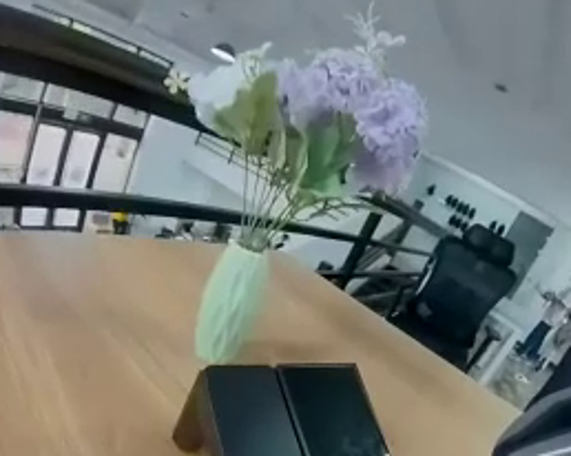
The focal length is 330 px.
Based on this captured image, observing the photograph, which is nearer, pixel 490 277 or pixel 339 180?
pixel 339 180

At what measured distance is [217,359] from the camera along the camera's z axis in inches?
13.44

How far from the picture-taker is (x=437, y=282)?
6.277 ft

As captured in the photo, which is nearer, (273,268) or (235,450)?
(235,450)

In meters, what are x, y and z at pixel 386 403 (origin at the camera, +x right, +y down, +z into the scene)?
(0.117, 0.221, 0.372)

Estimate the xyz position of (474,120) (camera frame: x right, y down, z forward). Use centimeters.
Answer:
(285.6, -190.7, 493.2)

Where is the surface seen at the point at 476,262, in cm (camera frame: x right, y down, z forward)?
(112.6, 16.2, 179.2)

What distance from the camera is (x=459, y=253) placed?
1.883 metres

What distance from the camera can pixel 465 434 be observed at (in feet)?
1.142

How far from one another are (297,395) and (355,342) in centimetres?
35.3

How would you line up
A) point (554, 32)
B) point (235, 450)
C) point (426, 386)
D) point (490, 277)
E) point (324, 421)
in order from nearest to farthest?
point (235, 450)
point (324, 421)
point (426, 386)
point (490, 277)
point (554, 32)

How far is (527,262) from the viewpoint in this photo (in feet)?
14.035

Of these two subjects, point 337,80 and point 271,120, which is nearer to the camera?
point 337,80

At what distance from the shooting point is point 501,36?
3334 millimetres

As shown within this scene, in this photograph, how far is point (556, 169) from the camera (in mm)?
4119

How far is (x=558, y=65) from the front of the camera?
2971 millimetres

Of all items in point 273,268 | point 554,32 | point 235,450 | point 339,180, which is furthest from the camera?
point 554,32

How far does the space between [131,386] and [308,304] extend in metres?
0.364

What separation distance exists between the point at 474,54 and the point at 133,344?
16.762 ft

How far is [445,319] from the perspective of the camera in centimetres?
179.8

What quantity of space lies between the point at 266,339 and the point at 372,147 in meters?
0.311

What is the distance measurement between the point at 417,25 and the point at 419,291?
4.011 metres

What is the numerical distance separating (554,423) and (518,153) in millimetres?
5626
